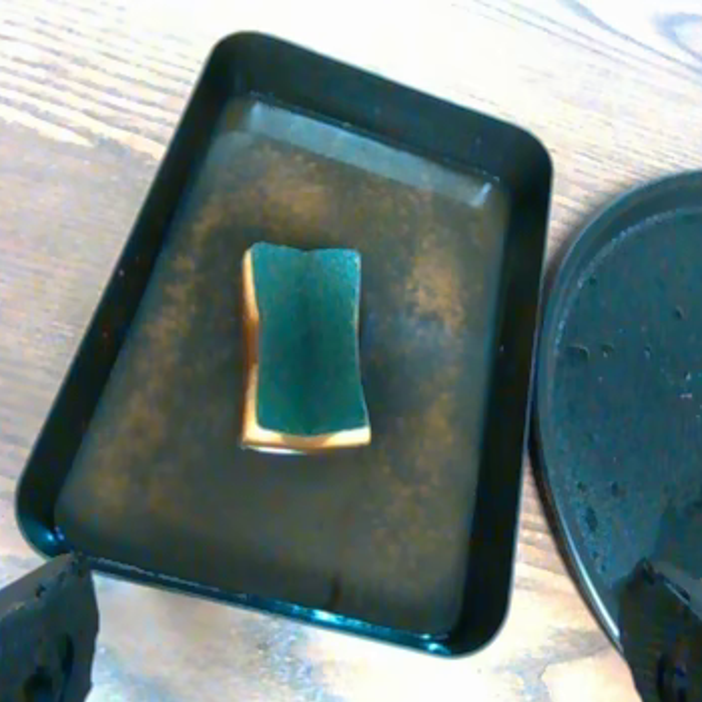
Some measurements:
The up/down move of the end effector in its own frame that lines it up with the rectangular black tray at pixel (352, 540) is 12.3 cm down.
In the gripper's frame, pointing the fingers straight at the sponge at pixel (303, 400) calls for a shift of 2.3 cm to the left and 6.2 cm down.
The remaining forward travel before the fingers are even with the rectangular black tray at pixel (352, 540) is 15.1 cm.
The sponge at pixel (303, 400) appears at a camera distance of 27.2 cm.
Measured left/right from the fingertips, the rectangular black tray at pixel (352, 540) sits 0.3 cm to the left.
